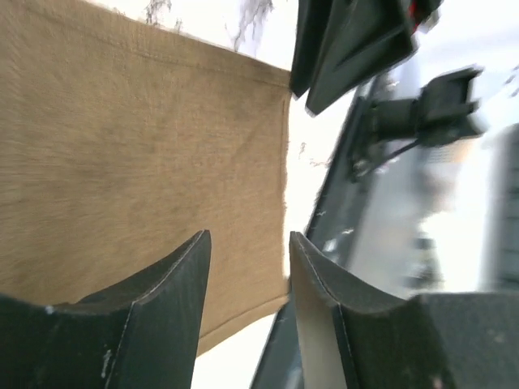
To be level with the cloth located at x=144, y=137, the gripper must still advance 3.1 inches.
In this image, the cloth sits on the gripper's left.
